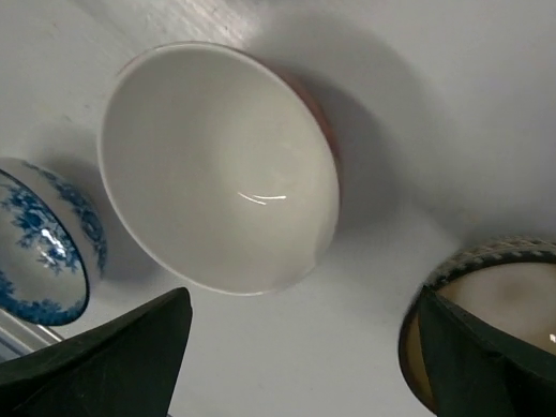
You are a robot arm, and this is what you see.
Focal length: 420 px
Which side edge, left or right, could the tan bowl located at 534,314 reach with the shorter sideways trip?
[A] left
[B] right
B
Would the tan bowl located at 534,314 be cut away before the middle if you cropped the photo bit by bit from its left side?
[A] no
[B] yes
A
